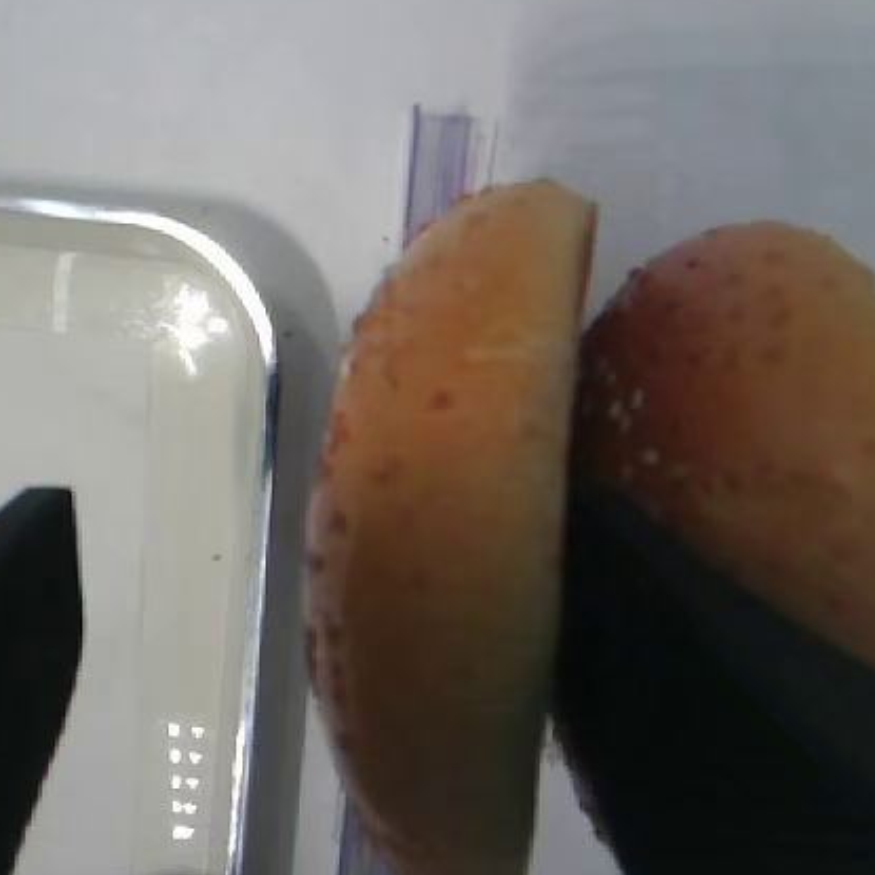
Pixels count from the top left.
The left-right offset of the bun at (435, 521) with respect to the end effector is 0.012 metres to the right.
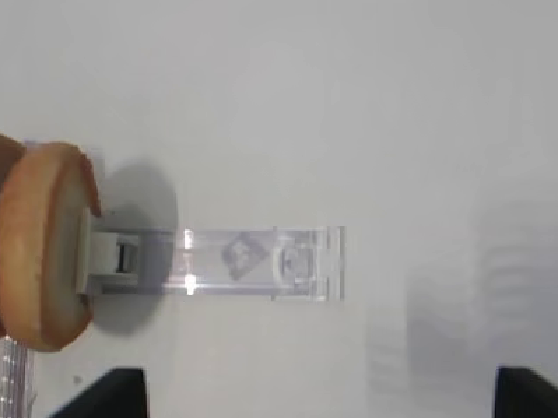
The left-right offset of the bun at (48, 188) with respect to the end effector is 0.109 metres to the left.
